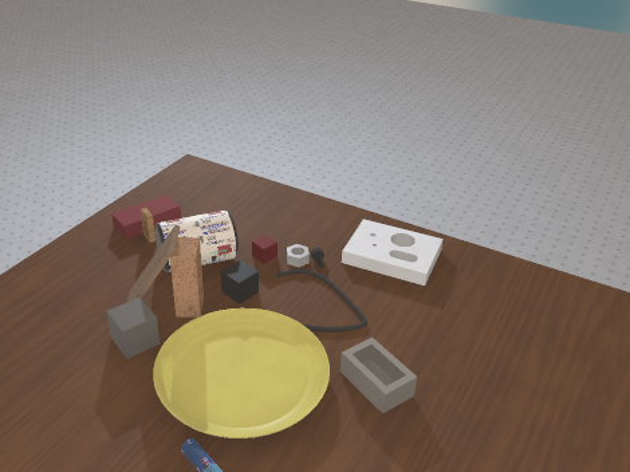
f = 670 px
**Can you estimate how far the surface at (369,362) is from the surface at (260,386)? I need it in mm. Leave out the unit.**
138

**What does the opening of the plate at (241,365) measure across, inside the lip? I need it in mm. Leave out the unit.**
208

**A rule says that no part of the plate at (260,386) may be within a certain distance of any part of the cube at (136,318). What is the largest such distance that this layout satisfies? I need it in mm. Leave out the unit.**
17

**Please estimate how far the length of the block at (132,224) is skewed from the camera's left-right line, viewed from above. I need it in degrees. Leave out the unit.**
40

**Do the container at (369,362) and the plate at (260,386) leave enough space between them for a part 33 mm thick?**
no

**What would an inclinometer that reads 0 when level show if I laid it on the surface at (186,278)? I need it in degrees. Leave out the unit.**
90

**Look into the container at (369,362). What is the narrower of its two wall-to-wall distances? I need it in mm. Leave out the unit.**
31

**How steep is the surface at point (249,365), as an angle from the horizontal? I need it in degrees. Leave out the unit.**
0

